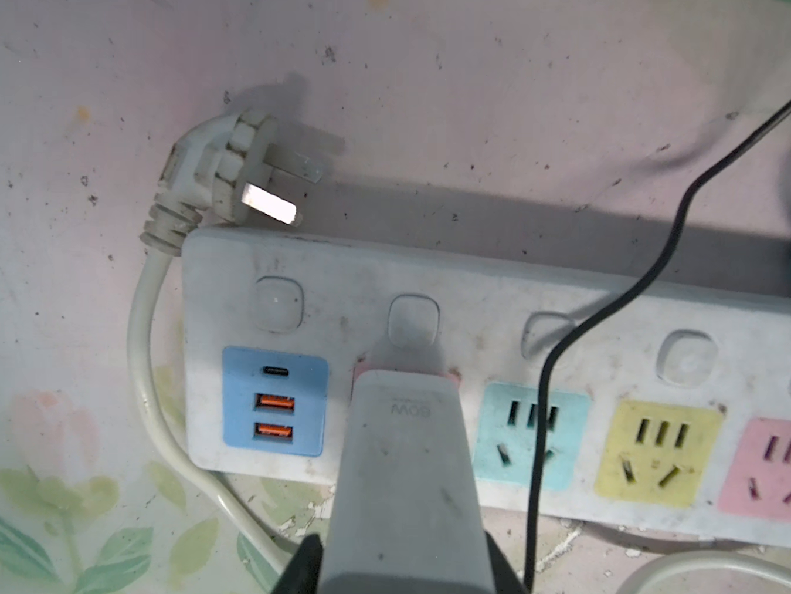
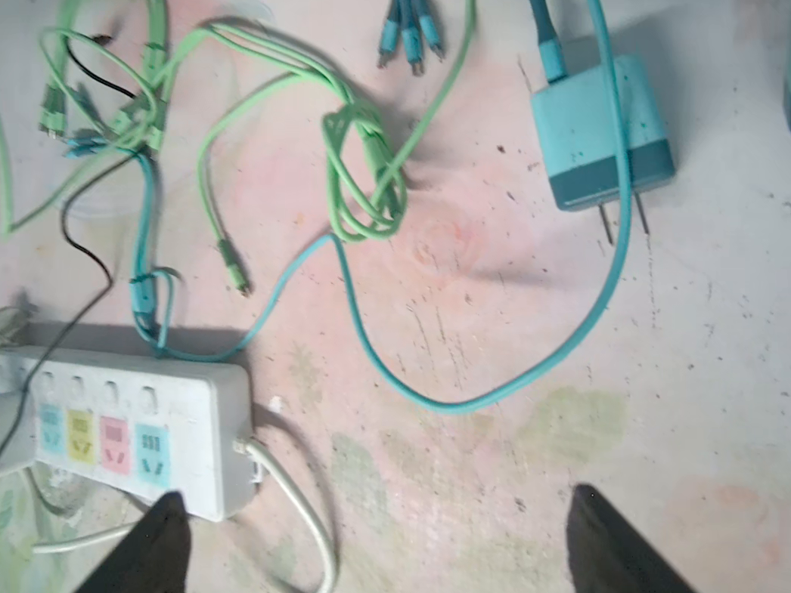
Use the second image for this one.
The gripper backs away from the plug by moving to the left.
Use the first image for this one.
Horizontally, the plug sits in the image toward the left.
